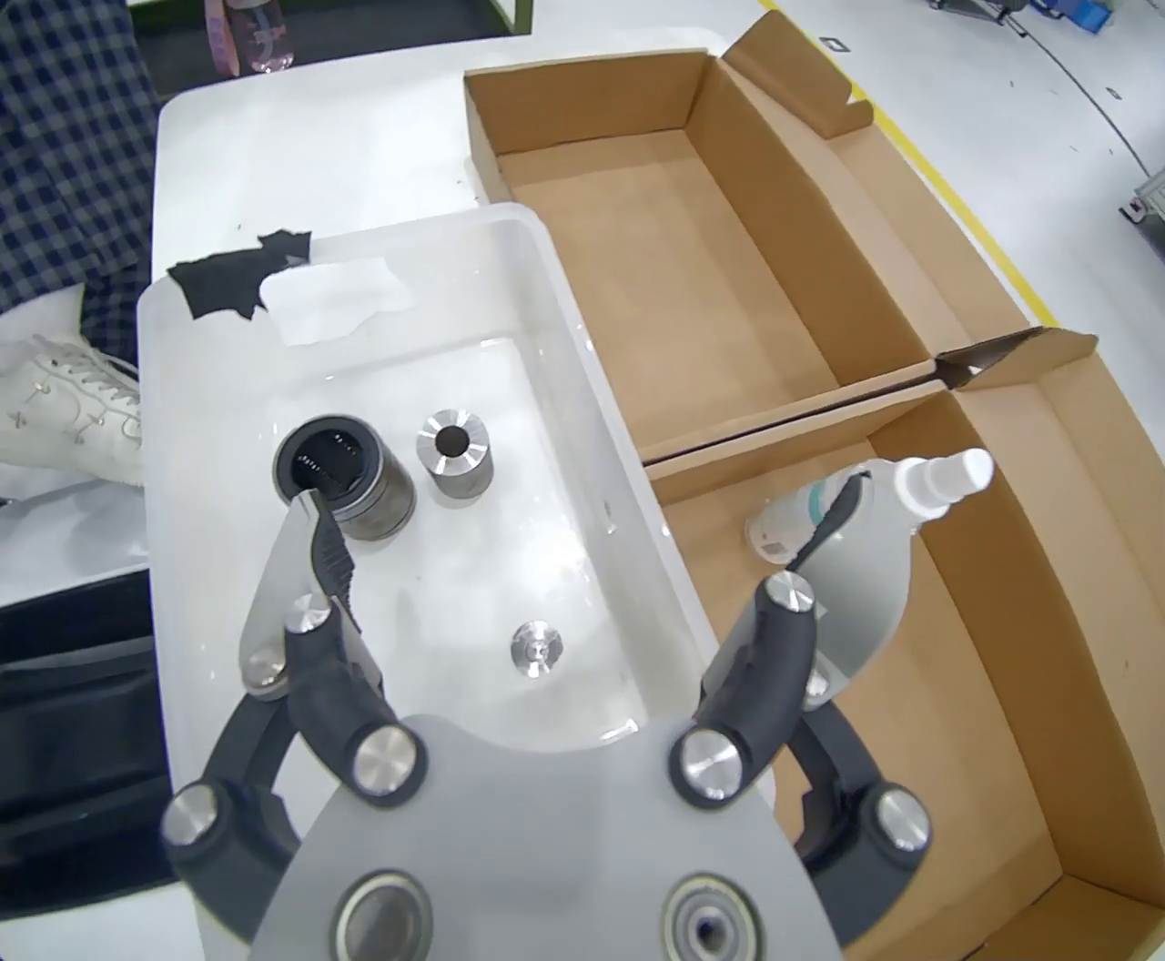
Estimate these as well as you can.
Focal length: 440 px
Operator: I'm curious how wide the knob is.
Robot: 2.4cm.
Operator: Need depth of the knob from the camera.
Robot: 20.6cm.
